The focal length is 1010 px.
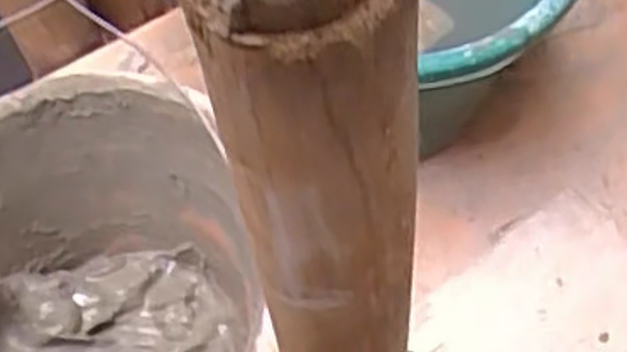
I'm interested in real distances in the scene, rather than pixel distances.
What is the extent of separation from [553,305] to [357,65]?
53.1 cm

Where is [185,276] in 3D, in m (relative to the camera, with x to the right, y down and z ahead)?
(-0.090, 0.071, 0.718)

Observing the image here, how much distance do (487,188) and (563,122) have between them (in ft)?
0.291

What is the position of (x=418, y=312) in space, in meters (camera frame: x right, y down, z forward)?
(0.074, 0.096, 0.711)

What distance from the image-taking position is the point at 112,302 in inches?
27.42

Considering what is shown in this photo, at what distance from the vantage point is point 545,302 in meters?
0.720

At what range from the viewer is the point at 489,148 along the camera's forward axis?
2.598ft

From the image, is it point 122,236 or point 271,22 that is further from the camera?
point 122,236

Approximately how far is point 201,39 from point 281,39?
24 mm

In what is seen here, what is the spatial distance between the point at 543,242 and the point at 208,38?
558 mm

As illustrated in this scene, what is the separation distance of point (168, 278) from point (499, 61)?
0.929 feet

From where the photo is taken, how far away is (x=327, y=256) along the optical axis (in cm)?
30.6

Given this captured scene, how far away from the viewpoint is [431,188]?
77.6 cm

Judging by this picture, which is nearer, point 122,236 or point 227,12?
point 227,12

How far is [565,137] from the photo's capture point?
80.2cm

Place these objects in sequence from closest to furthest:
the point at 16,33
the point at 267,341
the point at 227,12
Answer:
the point at 227,12 < the point at 267,341 < the point at 16,33

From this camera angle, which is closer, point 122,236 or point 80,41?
point 122,236

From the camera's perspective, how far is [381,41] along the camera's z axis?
0.226 meters

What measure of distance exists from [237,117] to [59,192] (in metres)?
0.441

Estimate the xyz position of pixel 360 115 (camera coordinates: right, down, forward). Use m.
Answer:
(0.012, -0.015, 0.246)

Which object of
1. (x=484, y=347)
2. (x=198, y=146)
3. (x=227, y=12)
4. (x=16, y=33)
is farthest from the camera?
(x=16, y=33)

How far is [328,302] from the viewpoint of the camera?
0.341m

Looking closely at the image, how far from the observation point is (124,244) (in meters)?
0.721
